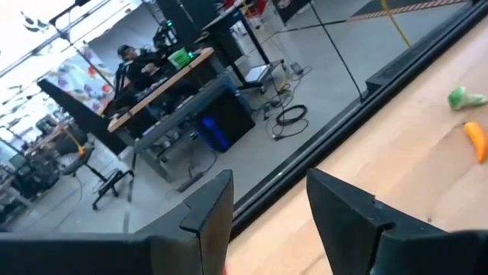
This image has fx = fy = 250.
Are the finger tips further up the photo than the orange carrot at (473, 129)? no
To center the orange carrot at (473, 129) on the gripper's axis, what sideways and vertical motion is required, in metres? 0.248 to the right, then 0.028 down
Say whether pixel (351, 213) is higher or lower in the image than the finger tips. lower
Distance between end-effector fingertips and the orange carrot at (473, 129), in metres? 0.302
